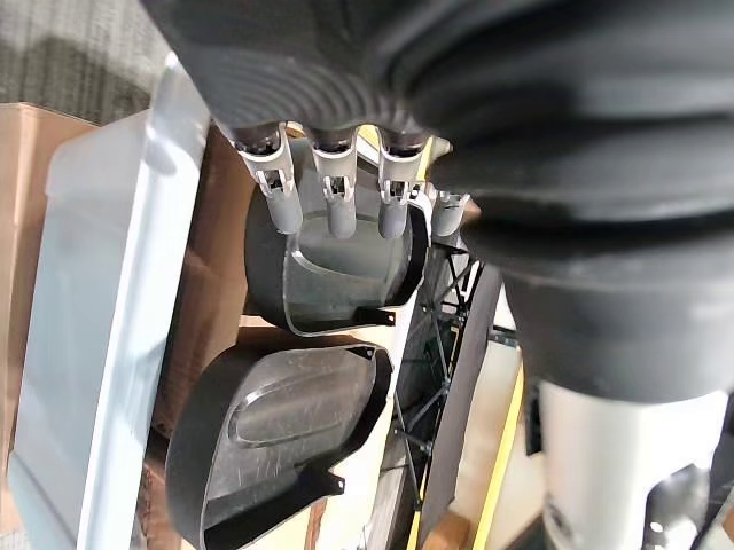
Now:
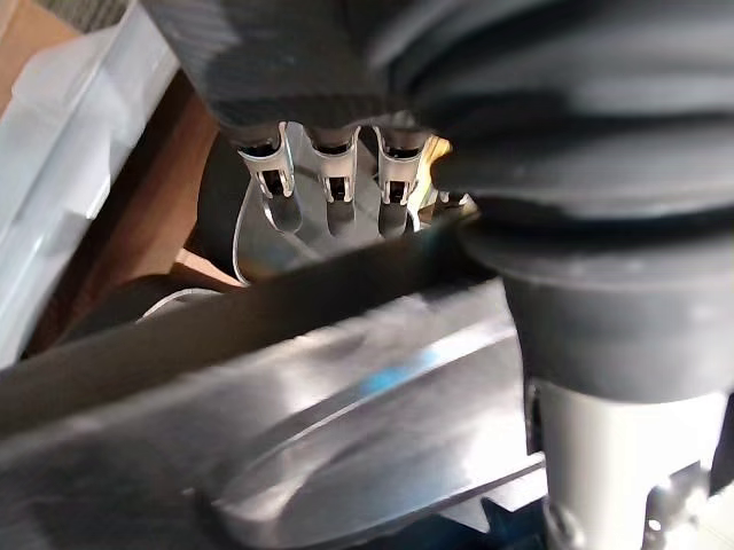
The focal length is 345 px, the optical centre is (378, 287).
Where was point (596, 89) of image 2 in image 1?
on the gripper
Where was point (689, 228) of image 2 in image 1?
on the gripper
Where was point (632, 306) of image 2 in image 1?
on the gripper
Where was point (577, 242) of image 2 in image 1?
on the gripper
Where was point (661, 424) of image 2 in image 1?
on the gripper
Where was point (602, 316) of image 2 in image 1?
on the gripper
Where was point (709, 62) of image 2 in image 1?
on the gripper
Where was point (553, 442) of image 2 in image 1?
on the gripper
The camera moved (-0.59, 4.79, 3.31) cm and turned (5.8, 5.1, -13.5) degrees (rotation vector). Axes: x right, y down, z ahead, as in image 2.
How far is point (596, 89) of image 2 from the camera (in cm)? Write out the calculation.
Match in image 1: it moves with the camera, so can't triangulate
Depth ≈ 4.5 cm
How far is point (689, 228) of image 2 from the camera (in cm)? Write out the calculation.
Match in image 1: it moves with the camera, so can't triangulate
Depth ≈ 4.6 cm
